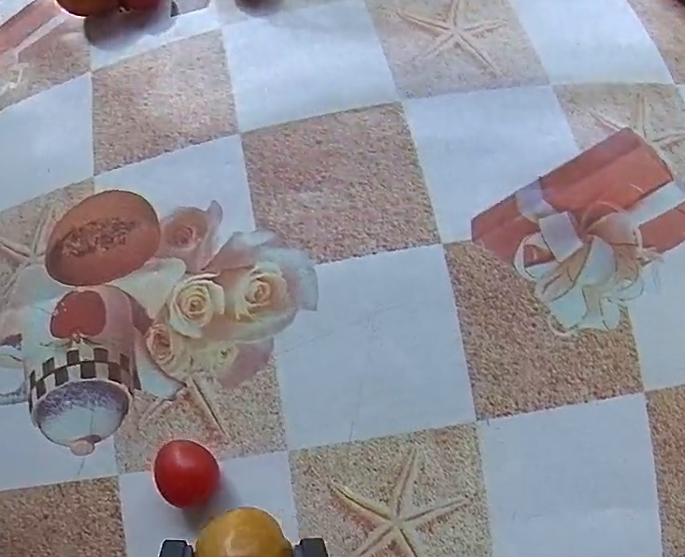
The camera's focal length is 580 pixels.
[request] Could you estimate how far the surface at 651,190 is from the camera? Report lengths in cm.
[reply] 20.8 centimeters.
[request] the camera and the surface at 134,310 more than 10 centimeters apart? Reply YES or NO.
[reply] YES.
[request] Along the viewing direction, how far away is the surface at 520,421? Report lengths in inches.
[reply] 7.4 inches.
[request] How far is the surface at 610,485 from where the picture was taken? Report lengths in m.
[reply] 0.177 meters.
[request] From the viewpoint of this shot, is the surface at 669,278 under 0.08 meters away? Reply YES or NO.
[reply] NO.
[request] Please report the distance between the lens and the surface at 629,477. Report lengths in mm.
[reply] 177 millimeters.
